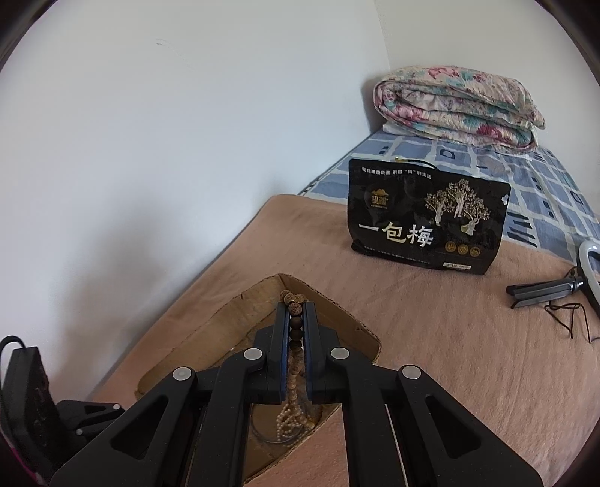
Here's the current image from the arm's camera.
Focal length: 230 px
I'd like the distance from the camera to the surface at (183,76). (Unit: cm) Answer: Around 27.5 cm.
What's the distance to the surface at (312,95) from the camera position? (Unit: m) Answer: Around 0.540 m.
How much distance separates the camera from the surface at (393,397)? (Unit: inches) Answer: Around 2.4 in.
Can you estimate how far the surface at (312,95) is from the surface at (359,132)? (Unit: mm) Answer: Around 333 mm.
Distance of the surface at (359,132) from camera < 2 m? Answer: Yes.
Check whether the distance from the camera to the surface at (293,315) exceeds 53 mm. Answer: Yes.
